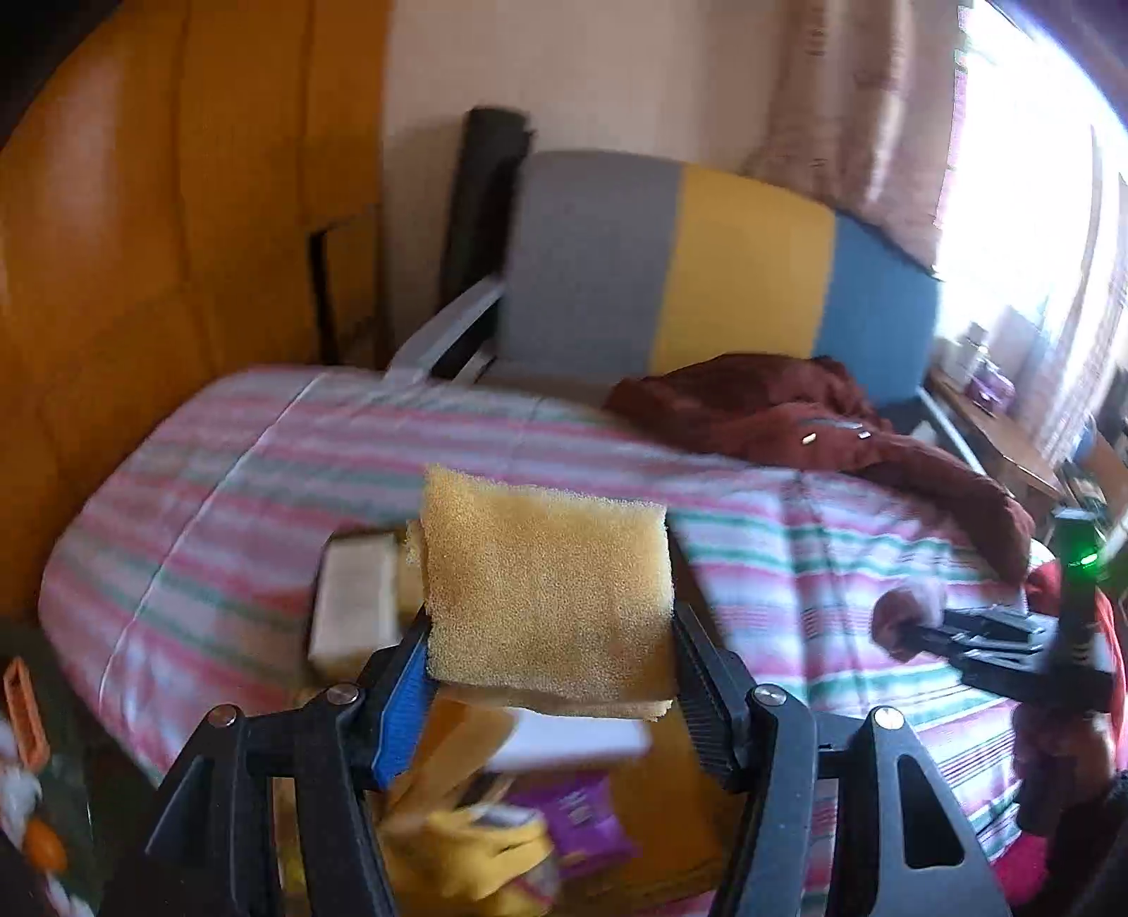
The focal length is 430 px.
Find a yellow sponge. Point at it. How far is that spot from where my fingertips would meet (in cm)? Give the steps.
Where the fingertips would meet: pixel (553, 605), depth ≈ 13.1 cm
Yellow sponge: pixel (546, 600), depth ≈ 10.7 cm
Forward = object depth - fingertip depth = 10.7 - 13.1 = -2.4 cm
Right of the fingertips ≈ -0.2 cm
Down from the fingertips ≈ -0.8 cm
Straight-line distance = sqrt(forward^2 + right^2 + down^2) = sqrt((-2.4)^2 + (-0.2)^2 + (-0.8)^2) = 2.5 cm
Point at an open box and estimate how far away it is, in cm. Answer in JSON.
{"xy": [352, 606], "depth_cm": 25.7}
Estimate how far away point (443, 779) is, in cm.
18.7
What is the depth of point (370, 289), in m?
1.17
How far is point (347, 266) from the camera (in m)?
1.01
